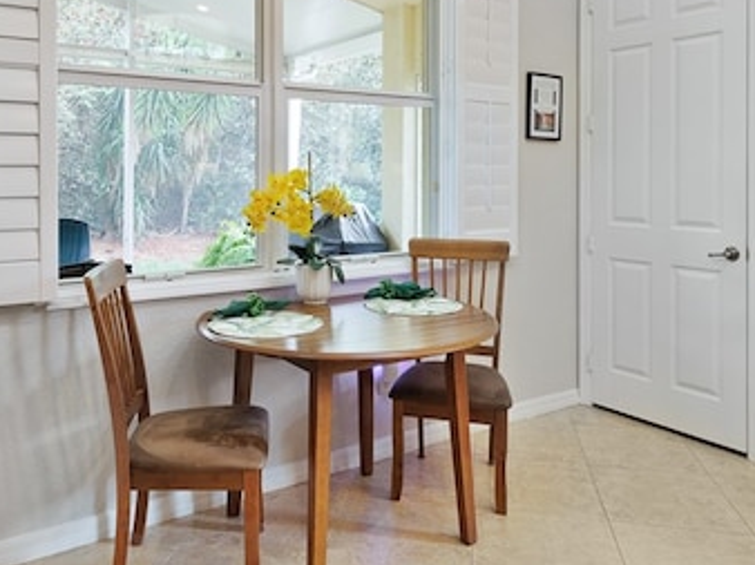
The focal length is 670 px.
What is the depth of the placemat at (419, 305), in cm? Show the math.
Edges: (366, 307), (463, 305)
Real span ≈ 35.7 cm
Span in the image = √((463 - 366)² + (307 - 305)²) = 97 px
Distance = focal length × real span / span in the image = 670 × 35.7 / 97 = 246.6 cm
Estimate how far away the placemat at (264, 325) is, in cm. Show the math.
Edges: (206, 328), (323, 322)
Real span ≈ 38.0 cm
Span in the image = √((323 - 206)² + (328 - 322)²) = 117 px
Distance = focal length × real span / span in the image = 670 × 38.0 / 117 = 217.6 cm
